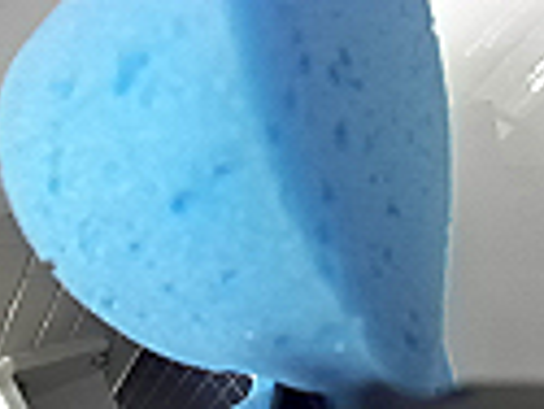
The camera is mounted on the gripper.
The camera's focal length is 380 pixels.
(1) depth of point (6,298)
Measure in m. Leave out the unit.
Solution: 0.643
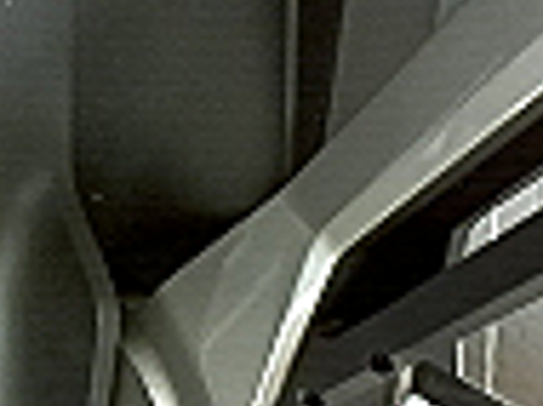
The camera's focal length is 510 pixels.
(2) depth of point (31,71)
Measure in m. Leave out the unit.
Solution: 0.200
